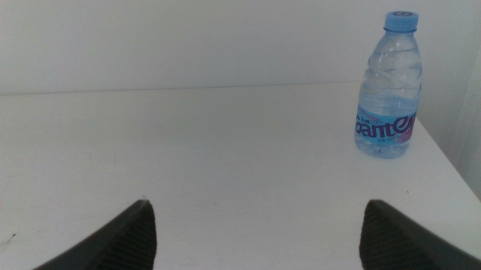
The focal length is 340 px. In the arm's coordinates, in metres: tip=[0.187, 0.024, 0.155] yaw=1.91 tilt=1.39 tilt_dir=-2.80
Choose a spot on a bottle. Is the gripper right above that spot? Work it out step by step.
Bottle: pixel (389, 90)
Going straight down, the gripper lands: below the picture
Error right in the picture: about 0.152 m
Error up in the picture: about 0.256 m
Picture right, in the arm's axes = (cos(yaw), sin(yaw)) = (cos(1.91), sin(1.91)) = (-0.333, 0.943)
Picture up, in the arm's axes = (-sin(yaw), cos(yaw)) = (-0.943, -0.333)
Move = error right * picture right + error up * picture up = 0.152 * (-0.333, 0.943) + 0.256 * (-0.943, -0.333) = (-0.292, 0.058) m
Goal = tip + move = (0.187, 0.024) + (-0.292, 0.058) = (-0.105, 0.082) m
Distance to move = sqrt((-0.292)^2 + 0.058^2) = 0.298 m
Lined up (within 0.02 m)? 0.298 >= 0.02, so no
